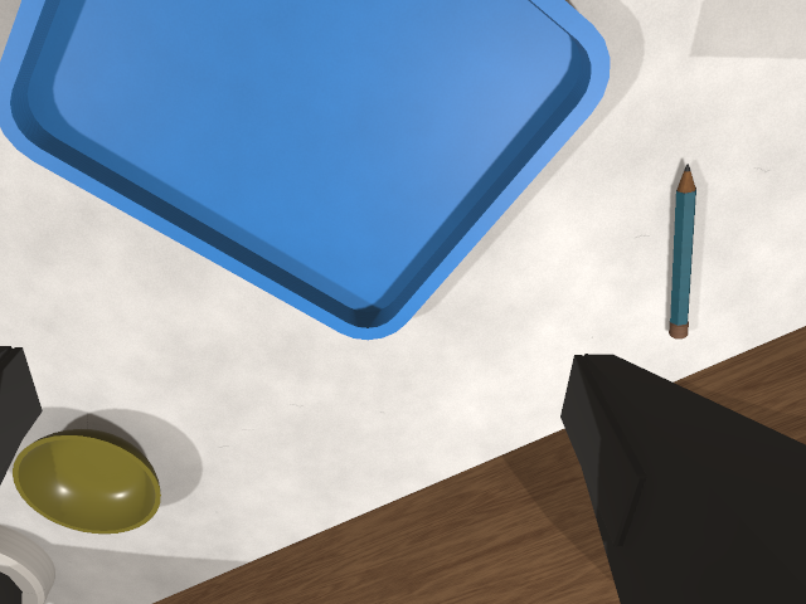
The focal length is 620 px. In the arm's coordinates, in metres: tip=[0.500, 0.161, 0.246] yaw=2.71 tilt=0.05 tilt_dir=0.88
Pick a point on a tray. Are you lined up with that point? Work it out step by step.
Tray: at (305, 130)
Going straight down, the gripper lands at: (342, 116)
Error right in the image ≈ -0.016 m
Error up in the image ≈ -0.006 m
Image right, in the arm's axes = (cos(yaw), sin(yaw)) = (cos(2.71), sin(2.71)) = (-0.908, 0.418)
Image up, in the arm's axes = (-sin(yaw), cos(yaw)) = (-0.418, -0.908)
Move = error right * image right + error up * image up = -0.016 * (-0.908, 0.418) + (-0.006) * (-0.418, -0.908) = (0.017, -0.001) m
New position = tip + move = (0.500, 0.161) + (0.017, -0.001) = (0.517, 0.160) m
Length of the move = sqrt(0.017^2 + (-0.001)^2) = 0.017 m
Lined up (within 0.02 m)? 0.017 < 0.02, so yes
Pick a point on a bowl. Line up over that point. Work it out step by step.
Bowl: at (88, 481)
Going straight down, the gripper lands at: (342, 116)
Error right in the image ≈ -0.152 m
Error up in the image ≈ -0.218 m
Image right, in the arm's axes = (cos(yaw), sin(yaw)) = (cos(2.71), sin(2.71)) = (-0.908, 0.418)
Image up, in the arm's axes = (-sin(yaw), cos(yaw)) = (-0.418, -0.908)
Move = error right * image right + error up * image up = -0.152 * (-0.908, 0.418) + (-0.218) * (-0.418, -0.908) = (0.229, 0.134) m
New position = tip + move = (0.500, 0.161) + (0.229, 0.134) = (0.729, 0.295) m
Length of the move = sqrt(0.229^2 + 0.134^2) = 0.265 m
Lined up already (within 0.02 m)? 0.265 >= 0.02, so no
